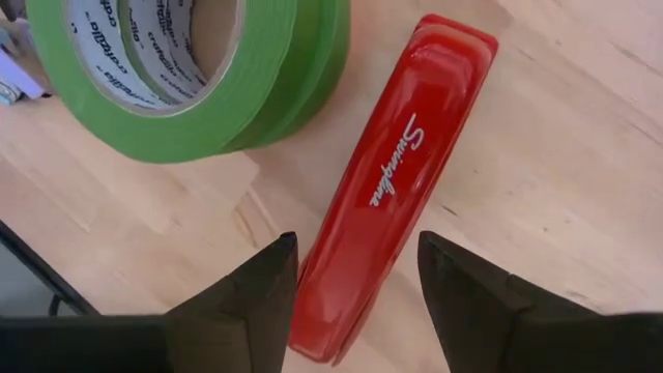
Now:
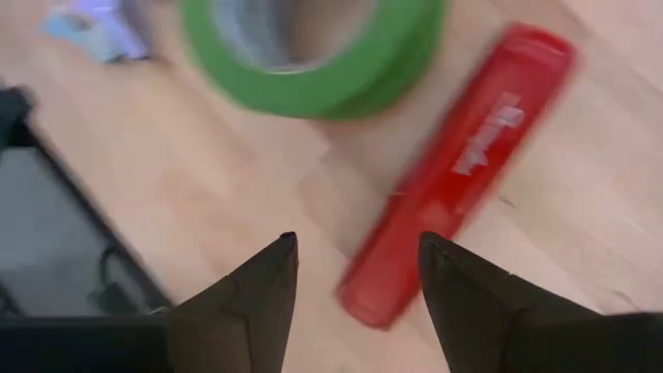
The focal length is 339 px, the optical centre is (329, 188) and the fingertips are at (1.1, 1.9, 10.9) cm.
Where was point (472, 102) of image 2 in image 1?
[378, 121]
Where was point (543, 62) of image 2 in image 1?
[447, 71]
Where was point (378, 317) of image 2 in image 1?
[323, 351]
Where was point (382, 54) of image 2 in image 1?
[264, 82]
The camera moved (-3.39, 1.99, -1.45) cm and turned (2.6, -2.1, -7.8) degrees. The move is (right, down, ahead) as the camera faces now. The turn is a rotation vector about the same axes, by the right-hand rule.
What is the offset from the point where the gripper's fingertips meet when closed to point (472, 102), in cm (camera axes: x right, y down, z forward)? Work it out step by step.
In image 1: (378, 121)
Lens distortion: small
Without the rotation = (378, 121) rotated by (-2.6, 2.1, 7.8) degrees = (398, 145)
Disparity in x = 398 - 472 = -74 px
Pixels from centre = 398 - 329 = 69 px
Depth = (focal length · move right - pixels from centre · move ahead) / disparity = (339 · (-3.39) - 69 · (-1.45)) / (-74) = (-1149.21 - (-100.05)) / (-74) = -1049.16 / (-74) = 14.2 cm
Right of the camera = (x - centre x) · depth / focal length = (472 - 329) · 14.2 / 339 = 6.0 cm
Down from the camera = (y - centre y) · depth / focal length = (102 - 188) · 14.2 / 339 = -3.6 cm
Offset = (right, down, depth) - fingertips = (6.0, -3.6, 14.2) - (1.1, 1.9, 10.9) = (4.9, -5.5, 3.3) cm
Is that point where the fingertips would close? no
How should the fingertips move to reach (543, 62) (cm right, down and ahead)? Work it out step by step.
In image 1: (447, 71)
Lens distortion: small
Without the rotation = (447, 71) rotated by (-2.6, 2.1, 7.8) degrees = (473, 104)
Disparity in x = 473 - 543 = -70 px
Pixels from centre = 473 - 329 = 144 px
Depth = (focal length · move right - pixels from centre · move ahead) / disparity = (339 · (-3.39) - 144 · (-1.45)) / (-70) = (-1149.21 - (-208.8)) / (-70) = -940.41 / (-70) = 13.4 cm
Right of the camera ≈ 8.6 cm
Down from the camera ≈ -5.1 cm
Offset = (right, down, depth) - fingertips = (8.6, -5.1, 13.4) - (1.1, 1.9, 10.9) = (7.5, -7.0, 2.5) cm
Is that point where the fingertips would close? no
